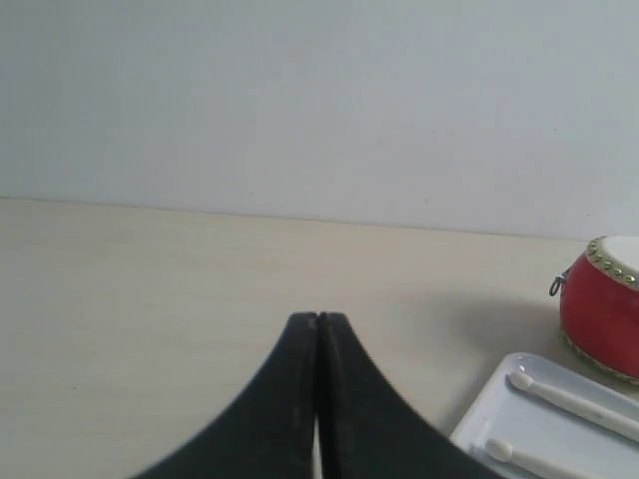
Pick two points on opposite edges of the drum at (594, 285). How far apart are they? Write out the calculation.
Real size ≈ 11.7 cm
Edge pixels: (594, 239), (594, 363)
Apparent size = 363 - 239 = 124 px
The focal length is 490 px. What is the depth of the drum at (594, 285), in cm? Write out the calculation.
Distance = focal length × real size / apparent size = 490 × 11.7 / 124 = 46.2 cm
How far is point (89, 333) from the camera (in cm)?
42.9
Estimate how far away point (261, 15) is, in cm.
56.2
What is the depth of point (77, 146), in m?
0.621
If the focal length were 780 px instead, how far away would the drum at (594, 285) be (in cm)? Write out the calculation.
Distance = focal length × real size / apparent size = 780 × 11.7 / 124 = 73.6 cm
